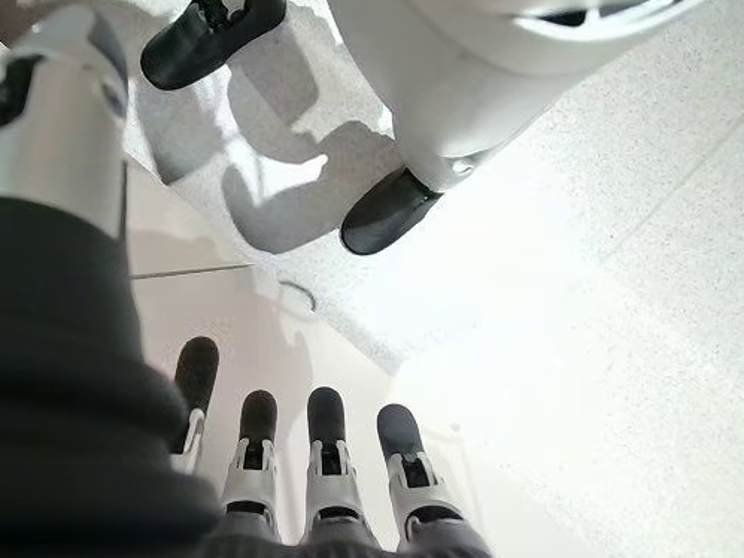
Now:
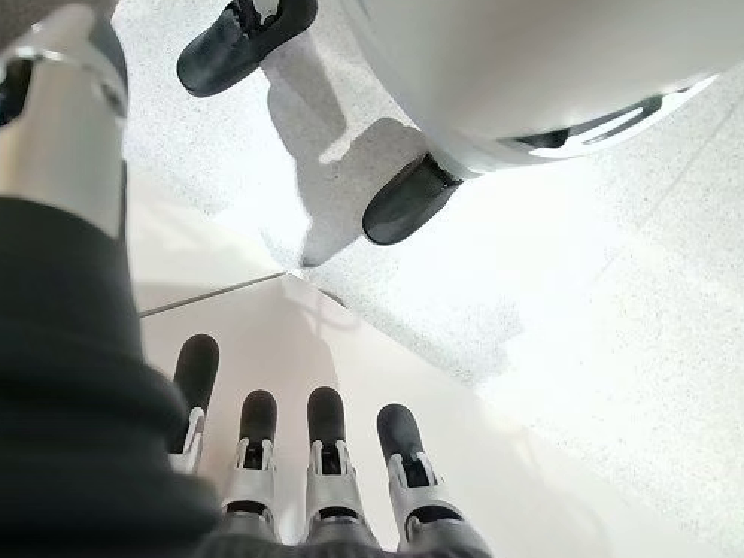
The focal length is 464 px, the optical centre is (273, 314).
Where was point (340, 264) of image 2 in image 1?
[318, 269]
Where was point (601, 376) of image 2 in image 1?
[551, 404]
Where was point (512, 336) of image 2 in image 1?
[471, 356]
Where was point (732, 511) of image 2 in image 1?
[660, 547]
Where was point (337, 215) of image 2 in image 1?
[315, 214]
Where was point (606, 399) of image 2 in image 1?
[553, 427]
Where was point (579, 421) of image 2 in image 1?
[525, 446]
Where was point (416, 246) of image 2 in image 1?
[394, 256]
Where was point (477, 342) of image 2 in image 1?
[437, 359]
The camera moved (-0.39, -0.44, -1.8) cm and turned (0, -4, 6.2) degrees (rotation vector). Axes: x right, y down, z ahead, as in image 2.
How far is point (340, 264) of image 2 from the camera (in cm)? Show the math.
Match in image 1: (318, 269)
Lens distortion: small
Corrected for the turn = (318, 269) rotated by (0, 4, -6.2) degrees = (346, 262)
Shift in x = 346 − 340 = 6 px, too small to triangulate
Depth ≈ 61.7 cm
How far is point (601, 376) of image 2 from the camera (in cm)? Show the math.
Match in image 1: (551, 404)
Lens distortion: too large to triangulate
Depth ≈ 58.0 cm
